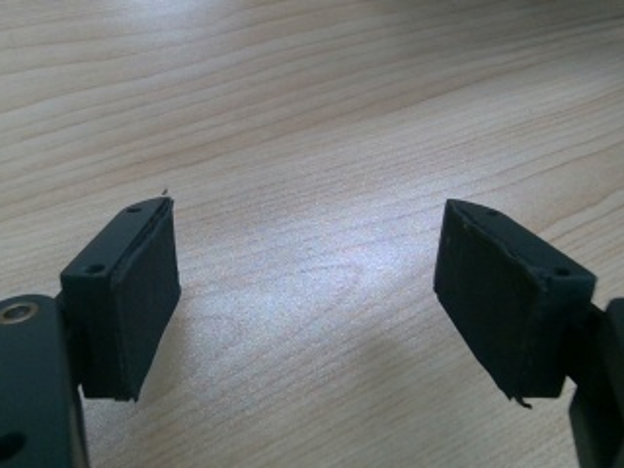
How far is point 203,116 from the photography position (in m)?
0.149

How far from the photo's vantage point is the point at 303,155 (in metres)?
0.149

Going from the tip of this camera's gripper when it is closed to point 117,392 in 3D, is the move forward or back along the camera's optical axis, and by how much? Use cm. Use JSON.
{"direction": "back", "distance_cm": 3.6}

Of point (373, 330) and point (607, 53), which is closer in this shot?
point (373, 330)

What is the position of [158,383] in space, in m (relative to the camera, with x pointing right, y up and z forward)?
(-0.039, -0.038, 0.105)

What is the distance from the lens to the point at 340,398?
0.111m

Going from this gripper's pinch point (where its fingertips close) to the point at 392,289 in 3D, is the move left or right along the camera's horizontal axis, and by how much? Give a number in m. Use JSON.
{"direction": "right", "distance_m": 0.027}

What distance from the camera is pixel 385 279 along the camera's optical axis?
130 mm

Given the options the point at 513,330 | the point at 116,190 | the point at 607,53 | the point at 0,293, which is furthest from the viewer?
the point at 607,53

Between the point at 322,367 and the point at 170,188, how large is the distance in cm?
7.2

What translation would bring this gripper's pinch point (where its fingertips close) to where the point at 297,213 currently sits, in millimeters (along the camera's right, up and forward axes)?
(-2, 2, 29)

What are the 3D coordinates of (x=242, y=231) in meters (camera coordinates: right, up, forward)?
(-0.022, 0.001, 0.130)

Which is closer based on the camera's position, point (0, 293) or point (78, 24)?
point (0, 293)

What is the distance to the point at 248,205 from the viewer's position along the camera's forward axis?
13.5 centimetres

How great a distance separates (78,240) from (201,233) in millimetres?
35

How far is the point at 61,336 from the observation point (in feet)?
0.200

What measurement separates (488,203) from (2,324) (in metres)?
0.144

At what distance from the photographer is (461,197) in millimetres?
152

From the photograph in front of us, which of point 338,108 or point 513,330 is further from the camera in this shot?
point 338,108

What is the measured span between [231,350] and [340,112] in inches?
3.84

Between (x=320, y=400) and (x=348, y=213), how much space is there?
0.194ft

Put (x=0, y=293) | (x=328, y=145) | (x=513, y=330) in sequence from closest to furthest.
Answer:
(x=513, y=330) < (x=0, y=293) < (x=328, y=145)

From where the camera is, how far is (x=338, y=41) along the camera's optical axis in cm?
18.2

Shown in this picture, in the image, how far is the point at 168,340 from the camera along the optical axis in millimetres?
110

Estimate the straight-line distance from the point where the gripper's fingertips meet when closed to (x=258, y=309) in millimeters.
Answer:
30

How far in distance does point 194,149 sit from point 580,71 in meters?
0.179

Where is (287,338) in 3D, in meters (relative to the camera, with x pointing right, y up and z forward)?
(-0.007, -0.029, 0.116)
